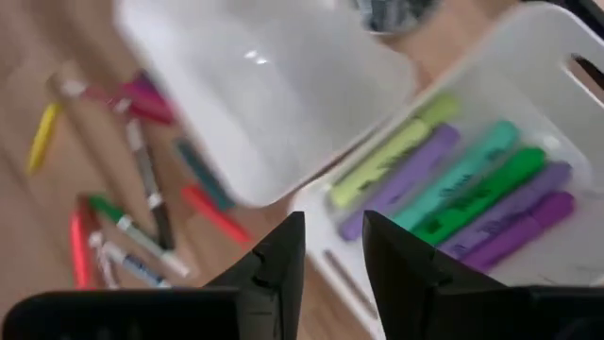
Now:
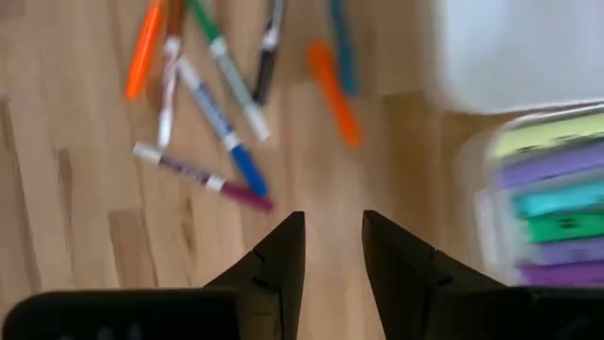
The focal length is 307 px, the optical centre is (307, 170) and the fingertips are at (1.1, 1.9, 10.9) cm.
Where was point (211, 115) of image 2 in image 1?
[141, 276]
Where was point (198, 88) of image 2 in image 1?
[125, 259]
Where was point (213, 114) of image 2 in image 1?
[143, 274]
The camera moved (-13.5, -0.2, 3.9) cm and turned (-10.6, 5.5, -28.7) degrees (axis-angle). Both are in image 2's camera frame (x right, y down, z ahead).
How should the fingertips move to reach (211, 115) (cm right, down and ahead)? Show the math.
In image 1: (141, 276)
Lens distortion: small
Corrected for the turn = (141, 276) rotated by (10.6, -5.5, 28.7) degrees = (87, 120)
Shift in x = 87 − 211 = -124 px
Pixels from centre = 87 − 307 = -220 px
Depth = (focal length × move right − pixels from centre × move ahead) / shift = (307 × (-13.5) − (-220) × 3.9) / (-124) = (-4144.5 − (-858)) / (-124) = -3286.5 / (-124) = 26.5 cm
Right of the camera = (x − centre x) × depth / focal length = (211 − 307) × 26.5 / 307 = -8.3 cm
Down from the camera = (y − centre y) × depth / focal length = (115 − 170) × 26.5 / 307 = -4.7 cm
From the fingertips = (right, down, depth) − fingertips = (-8.3, -4.7, 26.5) − (1.1, 1.9, 10.9) = (-9.4, -6.6, 15.6) cm
Between the fingers? no
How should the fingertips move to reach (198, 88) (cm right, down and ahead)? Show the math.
In image 1: (125, 259)
Lens distortion: small
Corrected for the turn = (125, 259) rotated by (10.6, -5.5, 28.7) degrees = (77, 96)
Shift in x = 77 − 198 = -121 px
Pixels from centre = 77 − 307 = -230 px
Depth = (focal length × move right − pixels from centre × move ahead) / shift = (307 × (-13.5) − (-230) × 3.9) / (-121) = (-4144.5 − (-897)) / (-121) = -3247.5 / (-121) = 26.8 cm
Right of the camera = (x − centre x) × depth / focal length = (198 − 307) × 26.8 / 307 = -9.5 cm
Down from the camera = (y − centre y) × depth / focal length = (88 − 170) × 26.8 / 307 = -7.2 cm
From the fingertips = (right, down, depth) − fingertips = (-9.5, -7.2, 26.8) − (1.1, 1.9, 10.9) = (-10.6, -9.1, 15.9) cm
Between the fingers? no
